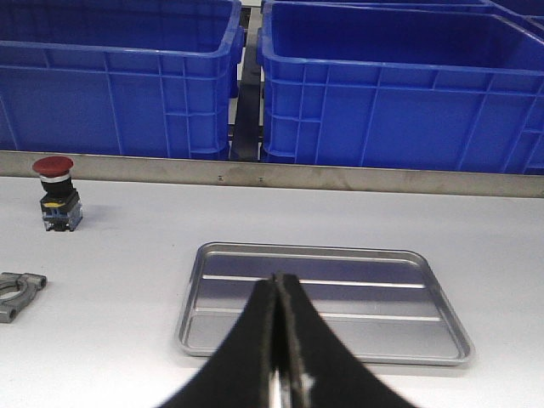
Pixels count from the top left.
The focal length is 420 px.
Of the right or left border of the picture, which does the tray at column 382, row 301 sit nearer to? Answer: right
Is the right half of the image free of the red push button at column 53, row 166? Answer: yes
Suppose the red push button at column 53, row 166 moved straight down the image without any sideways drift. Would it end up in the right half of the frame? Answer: no
